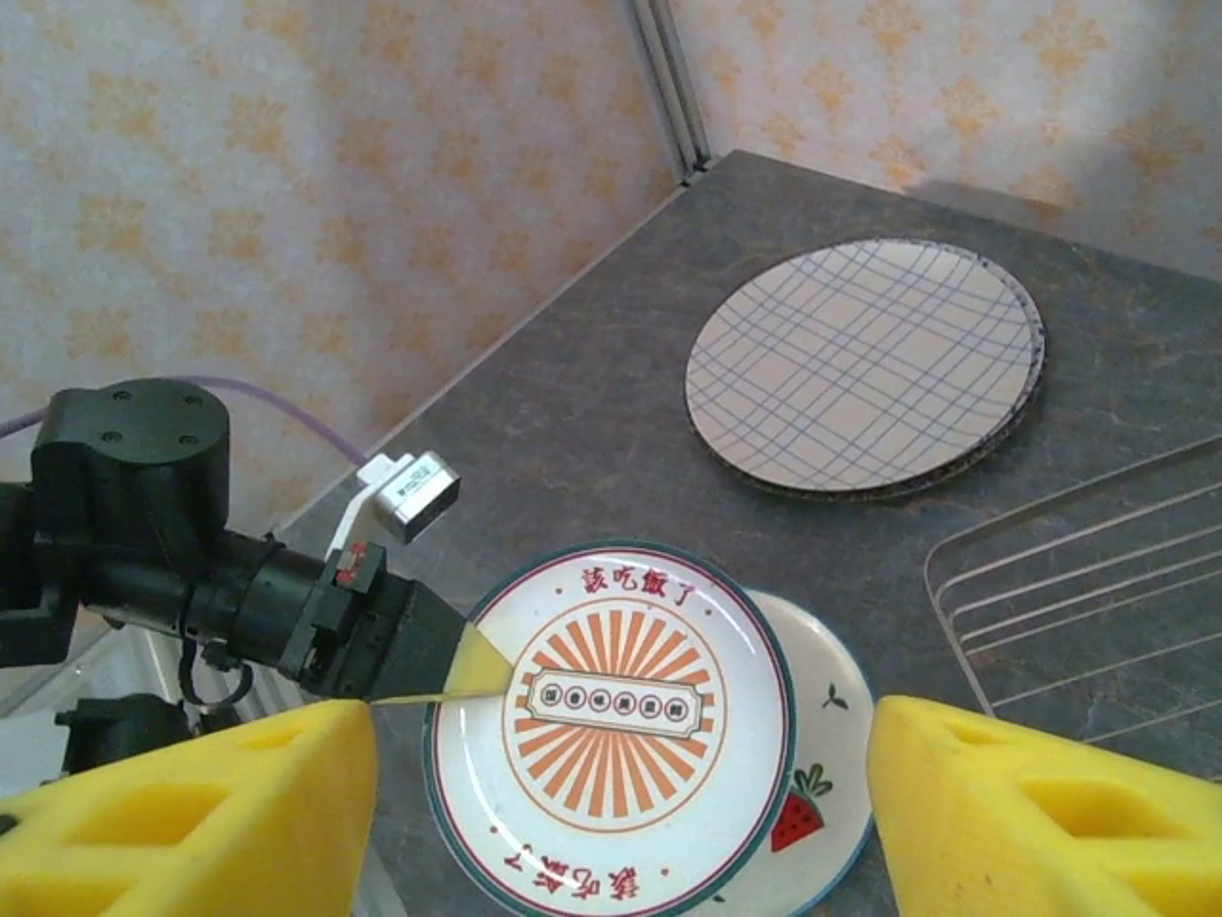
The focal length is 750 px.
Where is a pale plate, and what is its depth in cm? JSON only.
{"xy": [787, 879], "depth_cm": 39.0}
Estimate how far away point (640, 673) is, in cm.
37.3
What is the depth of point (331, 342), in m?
0.761
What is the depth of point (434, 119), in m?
0.717
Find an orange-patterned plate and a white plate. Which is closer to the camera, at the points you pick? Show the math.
Orange-patterned plate: pixel (613, 788), depth ≈ 34.8 cm
White plate: pixel (867, 367), depth ≈ 56.6 cm
Depths: 34.8 < 56.6
Closer: orange-patterned plate
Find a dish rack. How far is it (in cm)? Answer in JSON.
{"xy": [1075, 602], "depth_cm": 43.8}
